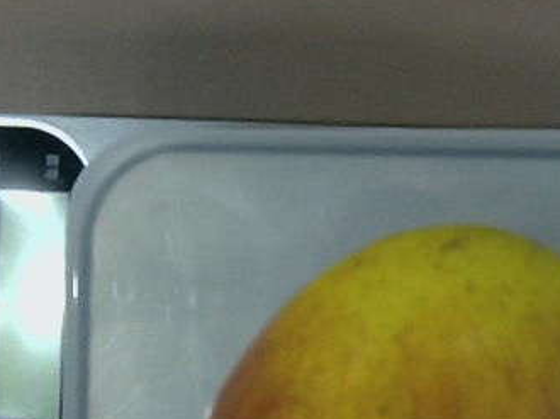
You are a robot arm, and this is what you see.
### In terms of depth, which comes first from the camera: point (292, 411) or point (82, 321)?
point (292, 411)

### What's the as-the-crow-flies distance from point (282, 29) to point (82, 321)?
3.3 in

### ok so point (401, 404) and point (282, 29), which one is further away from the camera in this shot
point (282, 29)

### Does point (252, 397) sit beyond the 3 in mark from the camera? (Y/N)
Y

